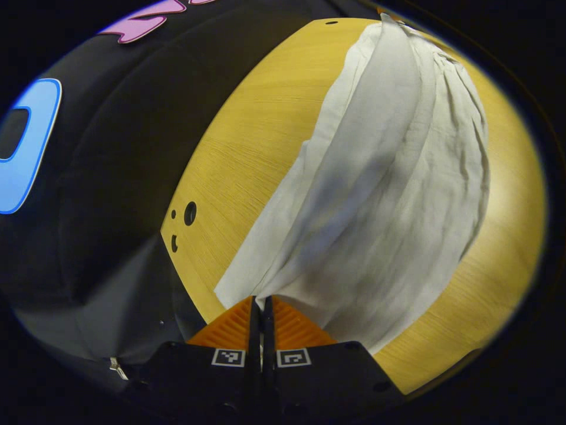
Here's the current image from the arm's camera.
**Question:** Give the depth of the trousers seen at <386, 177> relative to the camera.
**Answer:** 0.143 m.

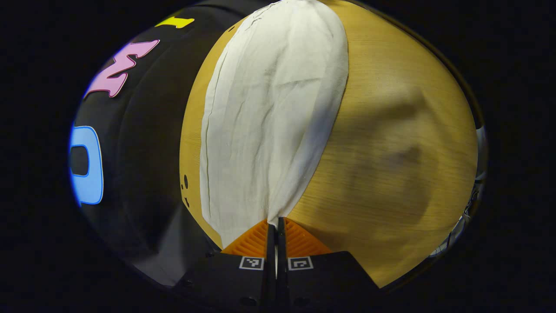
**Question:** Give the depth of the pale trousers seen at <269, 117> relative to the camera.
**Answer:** 0.150 m.

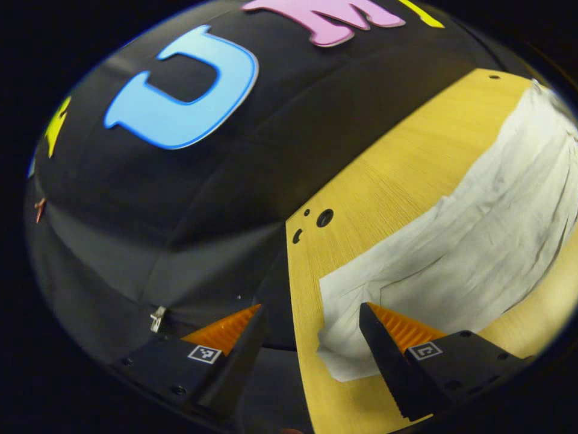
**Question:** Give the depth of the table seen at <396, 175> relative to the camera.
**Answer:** 0.358 m.

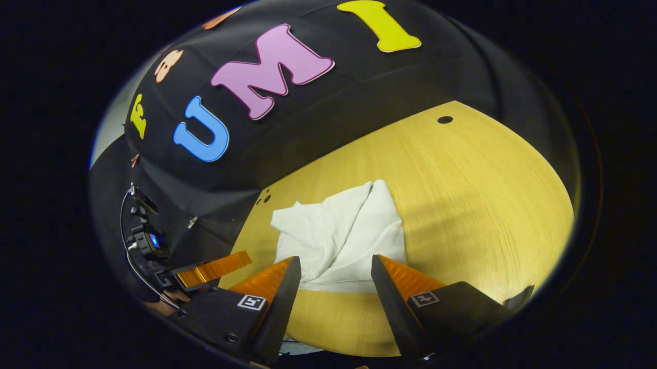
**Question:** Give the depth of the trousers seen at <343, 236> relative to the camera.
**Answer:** 0.306 m.

